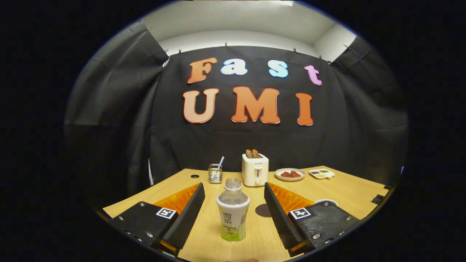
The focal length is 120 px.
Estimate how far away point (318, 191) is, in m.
0.376
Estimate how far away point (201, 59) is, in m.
0.914
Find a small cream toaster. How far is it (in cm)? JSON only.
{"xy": [255, 166], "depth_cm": 51.5}
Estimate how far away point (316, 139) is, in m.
0.806
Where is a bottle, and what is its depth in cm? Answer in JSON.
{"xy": [233, 225], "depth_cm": 17.4}
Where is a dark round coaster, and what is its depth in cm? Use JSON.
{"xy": [263, 212], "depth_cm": 27.3}
